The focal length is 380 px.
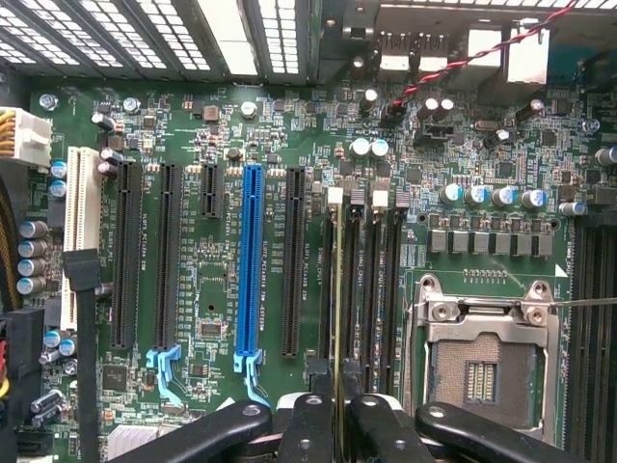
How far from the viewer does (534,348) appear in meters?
0.187

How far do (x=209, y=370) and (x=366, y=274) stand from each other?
92 millimetres

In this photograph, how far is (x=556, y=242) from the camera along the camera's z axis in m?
0.189

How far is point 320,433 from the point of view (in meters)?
0.085

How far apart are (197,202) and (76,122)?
7.3 centimetres

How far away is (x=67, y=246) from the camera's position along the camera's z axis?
175mm

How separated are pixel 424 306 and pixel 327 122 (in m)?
0.103

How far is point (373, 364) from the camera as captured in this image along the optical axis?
7.38 inches

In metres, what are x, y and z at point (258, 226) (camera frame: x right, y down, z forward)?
(-0.023, -0.005, 0.182)

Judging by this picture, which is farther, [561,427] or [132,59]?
[561,427]

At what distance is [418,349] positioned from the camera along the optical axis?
18.7cm

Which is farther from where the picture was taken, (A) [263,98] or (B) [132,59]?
(A) [263,98]

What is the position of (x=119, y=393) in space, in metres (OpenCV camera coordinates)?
(-0.096, 0.080, 0.191)

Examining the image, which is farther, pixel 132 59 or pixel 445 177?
pixel 445 177

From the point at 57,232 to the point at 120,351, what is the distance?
0.068 m

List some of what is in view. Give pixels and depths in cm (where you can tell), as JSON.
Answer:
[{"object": "ram", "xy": [337, 309]}, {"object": "motherboard", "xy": [221, 125], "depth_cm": 19.0}, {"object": "CPU socket", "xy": [482, 362], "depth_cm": 18.6}]

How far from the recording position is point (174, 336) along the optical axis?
0.613ft

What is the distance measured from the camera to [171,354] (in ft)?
0.595
